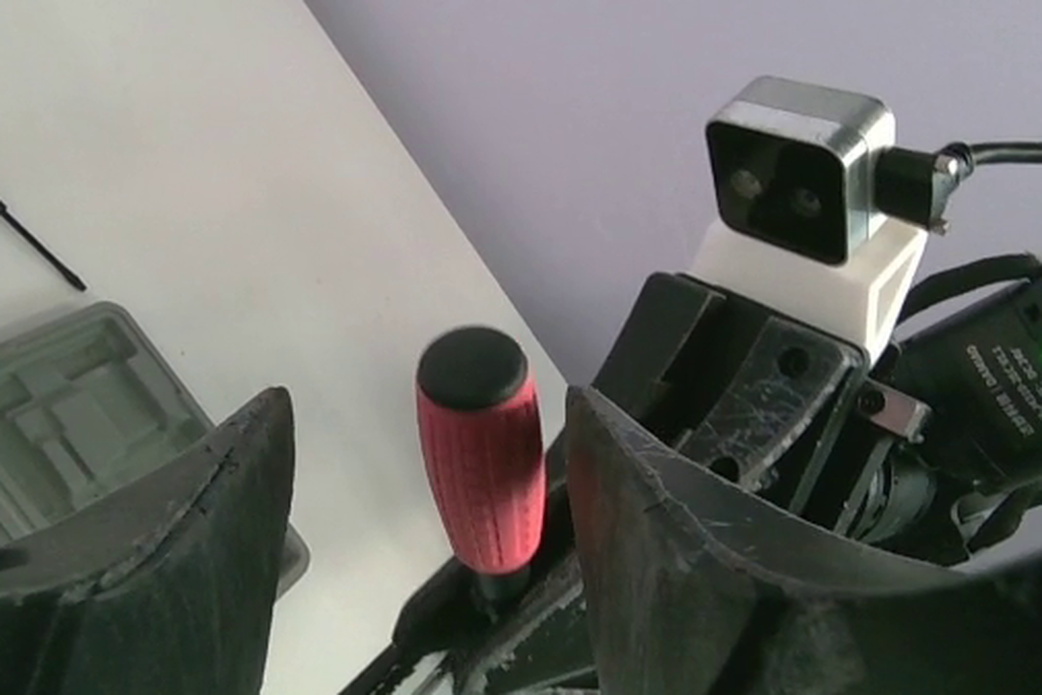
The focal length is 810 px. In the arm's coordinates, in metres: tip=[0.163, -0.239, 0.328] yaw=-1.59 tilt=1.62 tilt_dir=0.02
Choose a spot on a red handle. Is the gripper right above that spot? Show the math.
Red handle: at (481, 450)
Spot straight below the gripper: (427, 410)
Offset right in the picture ≈ 0.003 m
Offset up in the picture ≈ -0.013 m
Picture right, in the arm's axes = (cos(yaw), sin(yaw)) = (cos(-1.59), sin(-1.59)) = (-0.019, -1.000)
Picture up, in the arm's axes = (-sin(yaw), cos(yaw)) = (1.000, -0.019)
Move = offset right × picture right + offset up × picture up = 0.003 × (-0.019, -1.000) + (-0.013) × (1.000, -0.019) = (-0.013, -0.003) m
Goal = tip + move = (0.163, -0.239) + (-0.013, -0.003) = (0.150, -0.242) m
Distance to move = √((-0.013)² + (-0.003)²) = 0.013 m
Lined up (within 0.02 m)? 0.013 < 0.02, so yes
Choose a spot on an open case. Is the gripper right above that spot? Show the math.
Open case: at (21, 413)
Spot straight below the gripper: (427, 410)
Offset right in the picture ≈ -0.024 m
Offset up in the picture ≈ 0.164 m
Picture right, in the arm's axes = (cos(yaw), sin(yaw)) = (cos(-1.59), sin(-1.59)) = (-0.019, -1.000)
Picture up, in the arm's axes = (-sin(yaw), cos(yaw)) = (1.000, -0.019)
Move = offset right × picture right + offset up × picture up = -0.024 × (-0.019, -1.000) + 0.164 × (1.000, -0.019) = (0.164, 0.021) m
Goal = tip + move = (0.163, -0.239) + (0.164, 0.021) = (0.327, -0.218) m
Distance to move = √(0.164² + 0.021²) = 0.165 m
Lined up (within 0.02 m)? 0.165 ≥ 0.02, so no
